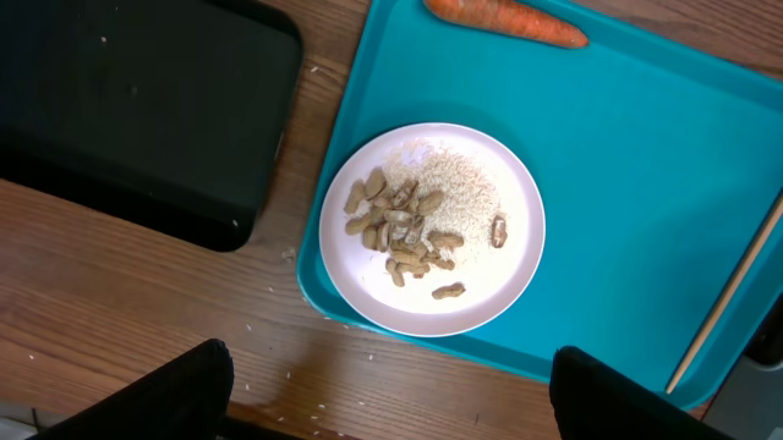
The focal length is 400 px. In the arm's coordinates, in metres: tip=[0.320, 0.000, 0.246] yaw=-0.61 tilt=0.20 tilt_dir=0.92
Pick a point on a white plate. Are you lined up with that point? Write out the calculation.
White plate: at (414, 318)
Spot straight below the gripper: (390, 187)
Offset right in the image ≈ 0.023 m
Offset up in the image ≈ -0.120 m
Image right, in the arm's axes = (cos(yaw), sin(yaw)) = (cos(-0.61), sin(-0.61)) = (0.820, -0.573)
Image up, in the arm's axes = (-sin(yaw), cos(yaw)) = (0.573, 0.820)
Move = offset right × image right + offset up × image up = 0.023 × (0.820, -0.573) + (-0.120) × (0.573, 0.820) = (-0.050, -0.112) m
Goal = tip + move = (0.320, 0.000) + (-0.050, -0.112) = (0.270, -0.112) m
Distance to move = √((-0.050)² + (-0.112)²) = 0.123 m
Lined up (within 0.02 m)? 0.123 ≥ 0.02, so no
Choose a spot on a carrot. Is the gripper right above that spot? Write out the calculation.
Carrot: at (507, 17)
Spot straight below the gripper: (390, 187)
Offset right in the image ≈ 0.082 m
Offset up in the image ≈ 0.127 m
Image right, in the arm's axes = (cos(yaw), sin(yaw)) = (cos(-0.61), sin(-0.61)) = (0.820, -0.573)
Image up, in the arm's axes = (-sin(yaw), cos(yaw)) = (0.573, 0.820)
Move = offset right × image right + offset up × image up = 0.082 × (0.820, -0.573) + 0.127 × (0.573, 0.820) = (0.140, 0.057) m
Goal = tip + move = (0.320, 0.000) + (0.140, 0.057) = (0.460, 0.057) m
Distance to move = √(0.140² + 0.057²) = 0.151 m
Lined up (within 0.02 m)? 0.151 ≥ 0.02, so no
